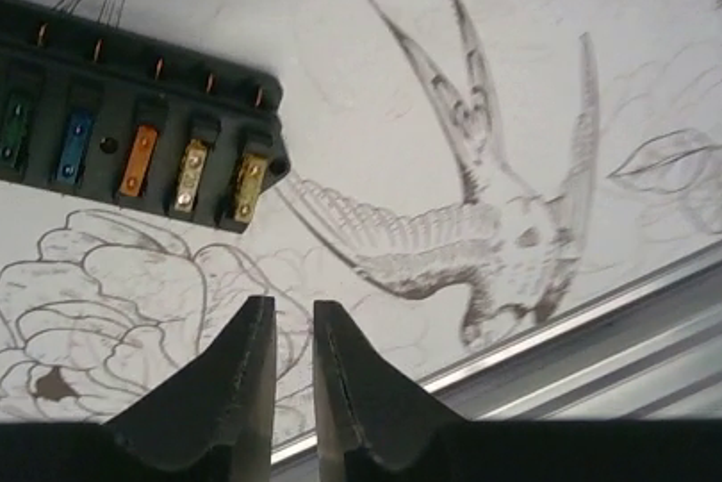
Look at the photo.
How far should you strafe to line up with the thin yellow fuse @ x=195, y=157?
2.2cm to the left
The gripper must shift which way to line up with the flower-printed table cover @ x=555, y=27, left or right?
right
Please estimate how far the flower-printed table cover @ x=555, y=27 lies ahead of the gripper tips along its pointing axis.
11.7cm
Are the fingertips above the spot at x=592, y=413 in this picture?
yes
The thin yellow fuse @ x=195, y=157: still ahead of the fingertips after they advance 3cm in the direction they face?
yes
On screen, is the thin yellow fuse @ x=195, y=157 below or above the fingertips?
above
